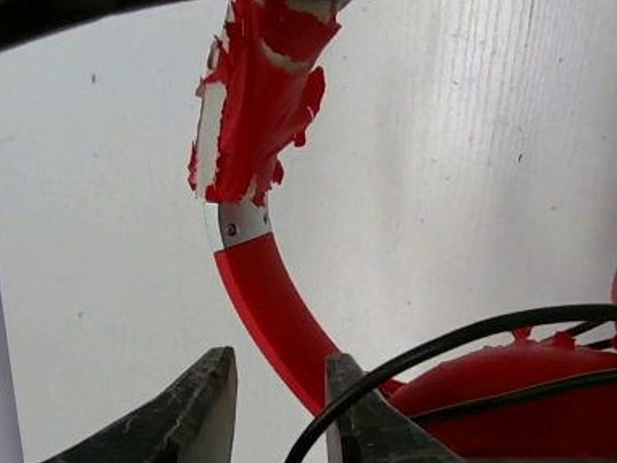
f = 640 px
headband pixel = (265, 305)
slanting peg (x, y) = Can't see any slanting peg.
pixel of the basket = Not in this picture.
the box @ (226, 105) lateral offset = Can't see any box.
